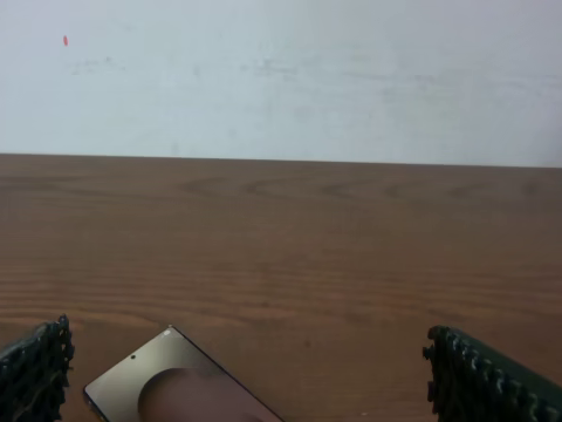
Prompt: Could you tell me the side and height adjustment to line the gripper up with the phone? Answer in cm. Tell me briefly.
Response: The offset is 6.1cm left and 14.4cm down.

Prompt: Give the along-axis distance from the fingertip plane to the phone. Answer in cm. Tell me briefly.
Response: 10.6cm or so.

